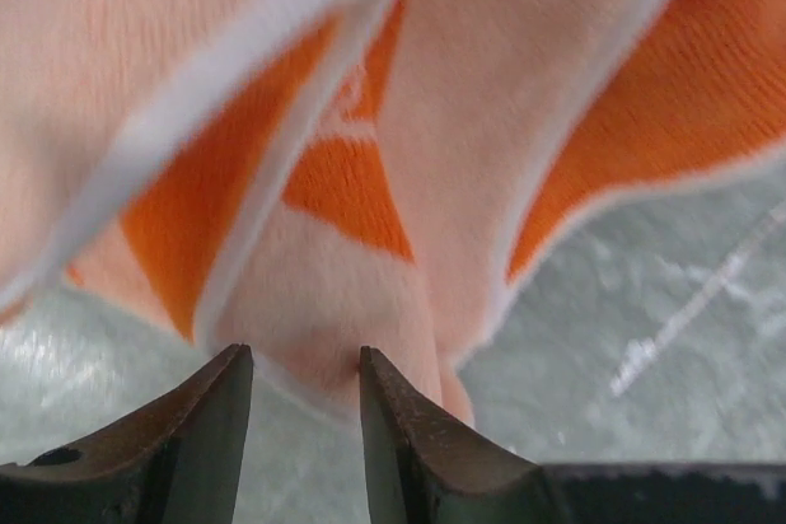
Measure the gap from the fingertips to the orange towel located at x=295, y=162. No need to be exact.
about 5 cm

